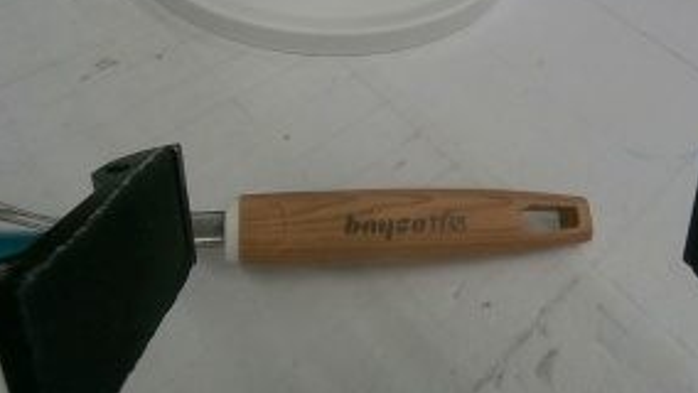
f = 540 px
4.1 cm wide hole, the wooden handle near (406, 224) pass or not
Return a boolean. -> True
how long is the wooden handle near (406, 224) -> 11.9 cm
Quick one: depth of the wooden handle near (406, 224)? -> 16.4 cm
